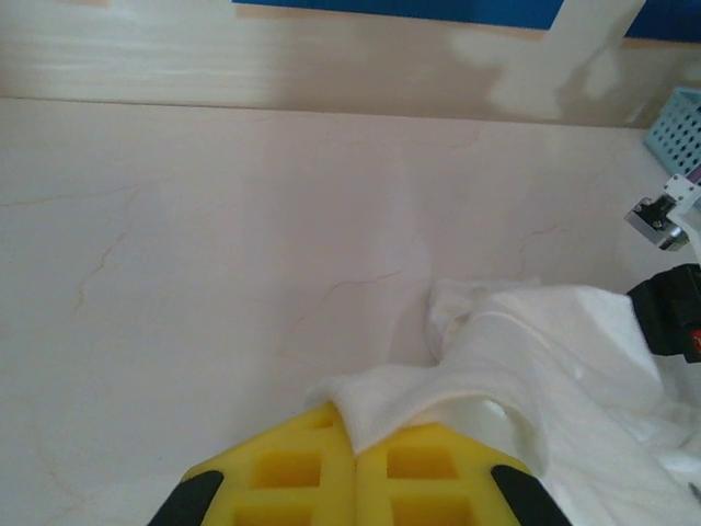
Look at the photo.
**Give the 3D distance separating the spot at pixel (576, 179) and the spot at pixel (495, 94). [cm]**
17.0 centimeters.

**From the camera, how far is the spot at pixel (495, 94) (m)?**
0.631 meters.

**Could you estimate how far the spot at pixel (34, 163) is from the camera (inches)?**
17.5 inches.

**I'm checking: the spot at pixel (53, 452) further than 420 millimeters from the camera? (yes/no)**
No.

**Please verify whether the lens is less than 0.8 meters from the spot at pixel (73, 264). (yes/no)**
Yes.

